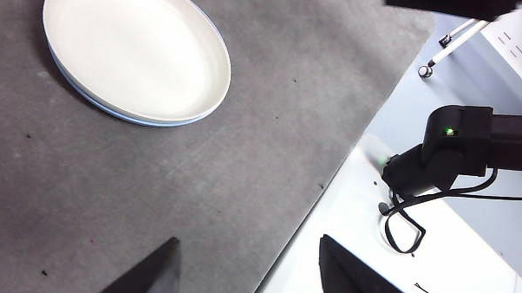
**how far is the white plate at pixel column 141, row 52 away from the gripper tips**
37.9 centimetres

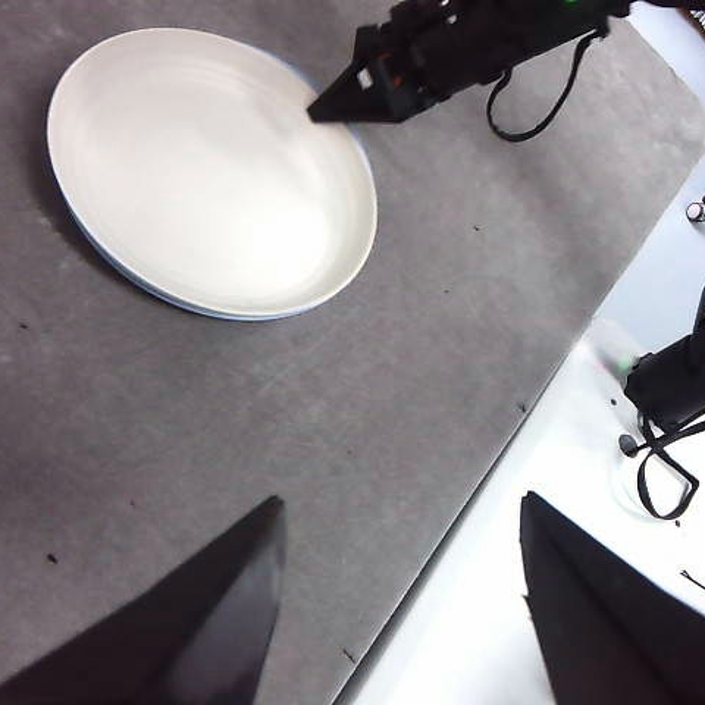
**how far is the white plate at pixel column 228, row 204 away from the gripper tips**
36.8 centimetres

